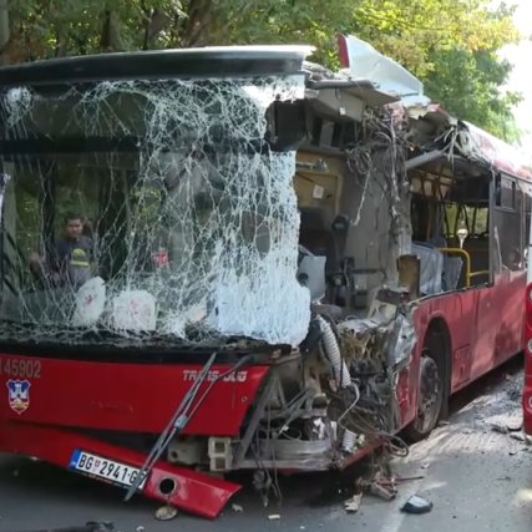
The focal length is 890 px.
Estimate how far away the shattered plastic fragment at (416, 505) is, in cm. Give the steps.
Opposite edges: (403, 503), (432, 506)
Real size ≈ 18.0 cm
Size in the image = √((432 - 403)² + (506 - 503)²) = 29 px
Depth = focal length · real size / size in the image = 890 · 18.0 / 29 = 552.4 cm
